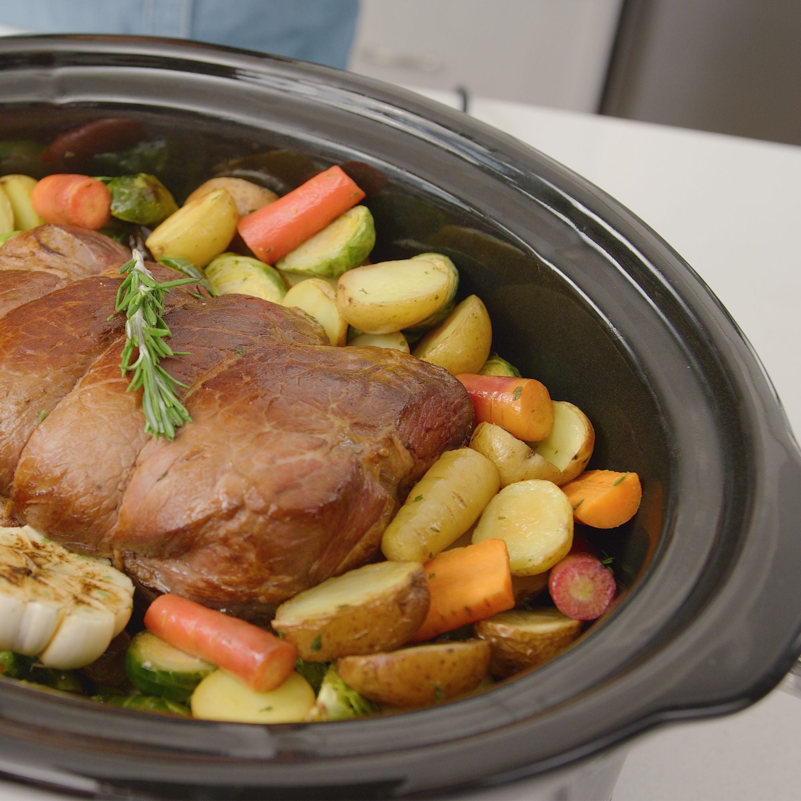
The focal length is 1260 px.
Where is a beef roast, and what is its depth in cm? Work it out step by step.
Location: (285, 471)
Edges: (128, 564), (448, 375)
Span in the image = sqrt((448 - 128)^2 + (564 - 375)^2) = 372 px
Physical span: about 13.1 cm
Depth = focal length * physical span / span in the image = 1260 * 13.1 / 372 = 44.4 cm
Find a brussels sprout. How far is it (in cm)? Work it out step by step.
Location: (143, 703)
Edges: (92, 696), (189, 711)
Span in the image = sqrt((189 - 92)^2 + (711 - 696)^2) = 98 px
Physical span: about 3.4 cm
Depth = focal length * physical span / span in the image = 1260 * 3.4 / 98 = 43.7 cm
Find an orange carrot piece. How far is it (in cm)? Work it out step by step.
Location: (222, 641)
Edges: (148, 608), (290, 672)
Span in the image = sqrt((290 - 148)^2 + (672 - 608)^2) = 156 px
Physical span: about 5.3 cm
Depth = focal length * physical span / span in the image = 1260 * 5.3 / 156 = 42.8 cm
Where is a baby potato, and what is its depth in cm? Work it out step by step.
Location: (357, 611)
Edges: (283, 635), (427, 588)
Span in the image = sqrt((427 - 283)^2 + (635 - 588)^2) = 151 px
Physical span: about 5.1 cm
Depth = focal length * physical span / span in the image = 1260 * 5.1 / 151 = 42.6 cm
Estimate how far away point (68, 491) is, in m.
0.447
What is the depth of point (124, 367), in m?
0.455
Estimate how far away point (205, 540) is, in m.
0.437
